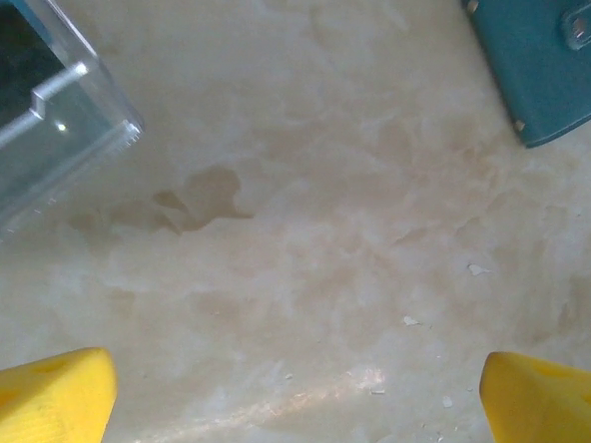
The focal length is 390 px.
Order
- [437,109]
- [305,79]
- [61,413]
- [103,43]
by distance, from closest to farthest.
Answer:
1. [61,413]
2. [103,43]
3. [305,79]
4. [437,109]

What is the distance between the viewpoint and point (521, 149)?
0.240m

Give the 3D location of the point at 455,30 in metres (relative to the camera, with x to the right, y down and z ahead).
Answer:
(0.093, -0.111, 0.227)

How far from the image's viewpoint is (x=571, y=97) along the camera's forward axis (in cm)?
22.7

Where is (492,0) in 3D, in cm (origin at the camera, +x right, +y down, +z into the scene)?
(10.9, -12.2, 21.6)

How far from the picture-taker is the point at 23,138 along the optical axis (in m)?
0.160

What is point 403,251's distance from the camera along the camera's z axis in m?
0.214

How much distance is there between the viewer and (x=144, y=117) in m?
0.177

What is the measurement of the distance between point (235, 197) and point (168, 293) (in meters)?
0.054

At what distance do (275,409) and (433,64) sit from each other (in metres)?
0.204

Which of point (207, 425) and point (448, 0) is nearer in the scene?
point (207, 425)

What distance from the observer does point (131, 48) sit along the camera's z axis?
175 millimetres

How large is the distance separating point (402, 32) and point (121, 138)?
15.8cm

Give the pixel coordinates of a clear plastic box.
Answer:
(42, 124)

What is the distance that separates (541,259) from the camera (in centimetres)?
24.3

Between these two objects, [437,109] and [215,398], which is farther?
[437,109]

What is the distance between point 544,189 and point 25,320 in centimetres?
28.9

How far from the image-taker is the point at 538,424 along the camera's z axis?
0.240ft
